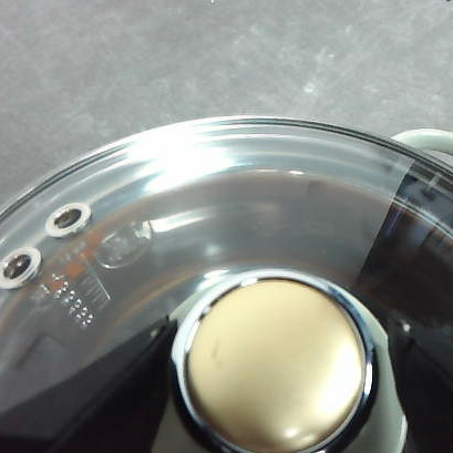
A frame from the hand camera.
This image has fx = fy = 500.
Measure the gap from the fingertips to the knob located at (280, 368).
0.019 metres

